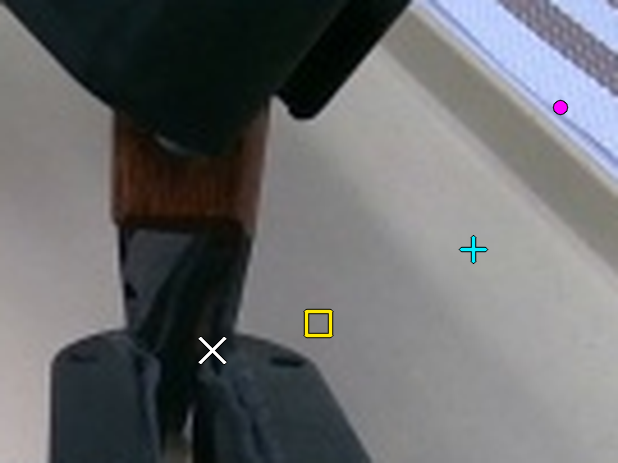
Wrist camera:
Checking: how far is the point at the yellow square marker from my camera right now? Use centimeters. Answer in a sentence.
The scene depth at the point at the yellow square marker is 20.0 centimeters.
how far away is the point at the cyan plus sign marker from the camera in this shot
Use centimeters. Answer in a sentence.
The camera's distance to the point at the cyan plus sign marker comes out to 21.5 centimeters.
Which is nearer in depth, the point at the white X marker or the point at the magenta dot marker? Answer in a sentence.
Between the point at the white X marker and the point at the magenta dot marker, the one more in the foreground is the point at the white X marker.
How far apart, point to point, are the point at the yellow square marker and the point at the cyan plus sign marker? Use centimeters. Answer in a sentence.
A straight line from the point at the yellow square marker to the point at the cyan plus sign marker would be 3.7 centimeters long.
